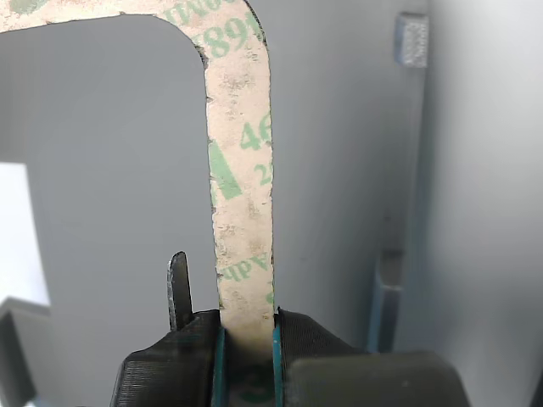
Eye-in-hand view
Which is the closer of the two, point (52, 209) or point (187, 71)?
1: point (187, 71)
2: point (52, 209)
1
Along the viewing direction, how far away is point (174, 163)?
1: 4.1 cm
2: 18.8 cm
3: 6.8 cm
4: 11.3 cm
2
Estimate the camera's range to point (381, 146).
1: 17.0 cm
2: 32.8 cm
1
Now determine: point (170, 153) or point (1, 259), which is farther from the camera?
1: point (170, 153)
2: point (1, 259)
2
